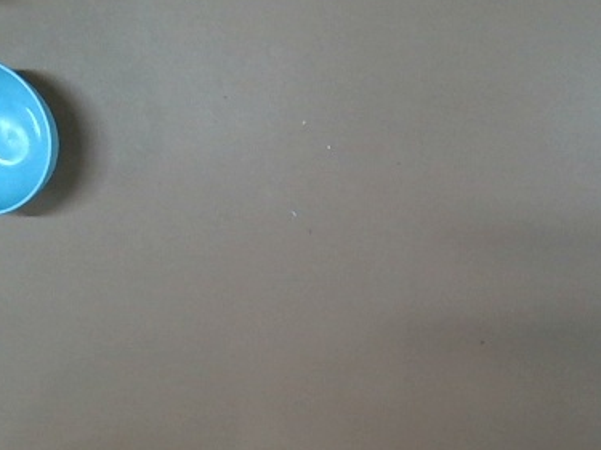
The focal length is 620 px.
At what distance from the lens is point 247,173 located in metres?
0.607

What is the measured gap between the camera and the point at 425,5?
1.899 feet

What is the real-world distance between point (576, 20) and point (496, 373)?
343 millimetres

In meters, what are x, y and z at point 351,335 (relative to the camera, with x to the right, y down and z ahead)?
(0.052, 0.111, 0.615)

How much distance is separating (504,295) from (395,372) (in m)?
0.134

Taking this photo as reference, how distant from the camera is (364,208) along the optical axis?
602 mm

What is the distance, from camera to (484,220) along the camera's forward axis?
593 mm

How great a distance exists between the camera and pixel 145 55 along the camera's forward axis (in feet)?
1.981

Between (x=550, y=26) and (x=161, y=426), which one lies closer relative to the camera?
(x=550, y=26)

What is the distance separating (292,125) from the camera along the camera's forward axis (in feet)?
1.965

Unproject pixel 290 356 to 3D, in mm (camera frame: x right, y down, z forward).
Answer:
(-9, 134, 622)

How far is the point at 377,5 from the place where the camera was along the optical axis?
582 millimetres

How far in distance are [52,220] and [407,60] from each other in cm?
37.4

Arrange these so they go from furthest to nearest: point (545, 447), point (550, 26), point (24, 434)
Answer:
point (24, 434) → point (545, 447) → point (550, 26)

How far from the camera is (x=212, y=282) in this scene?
621 mm

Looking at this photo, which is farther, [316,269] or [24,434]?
[24,434]

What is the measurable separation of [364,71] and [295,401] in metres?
0.331

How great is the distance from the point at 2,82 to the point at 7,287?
0.651 ft

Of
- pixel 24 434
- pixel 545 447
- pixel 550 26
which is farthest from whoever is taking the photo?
pixel 24 434

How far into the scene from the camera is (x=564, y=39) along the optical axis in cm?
57.1

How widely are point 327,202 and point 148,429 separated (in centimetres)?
30.3

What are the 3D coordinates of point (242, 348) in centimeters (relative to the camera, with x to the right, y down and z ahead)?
(-5.8, 12.6, 62.6)

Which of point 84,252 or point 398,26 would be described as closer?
point 398,26
